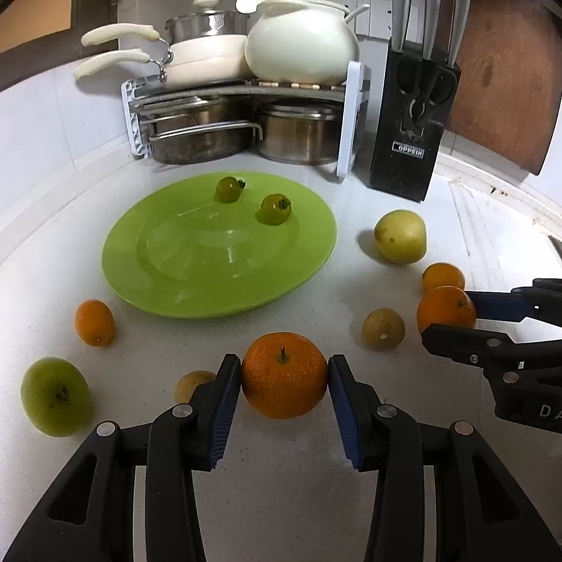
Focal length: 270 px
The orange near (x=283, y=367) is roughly four centimetres across.
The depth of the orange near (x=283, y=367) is ten centimetres.
